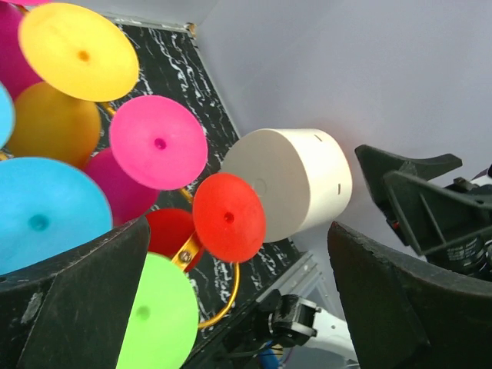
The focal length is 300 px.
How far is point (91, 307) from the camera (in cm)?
9.3
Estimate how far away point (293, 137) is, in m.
0.57
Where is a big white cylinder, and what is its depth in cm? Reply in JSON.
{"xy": [296, 169], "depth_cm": 54.7}
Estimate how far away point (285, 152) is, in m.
0.56
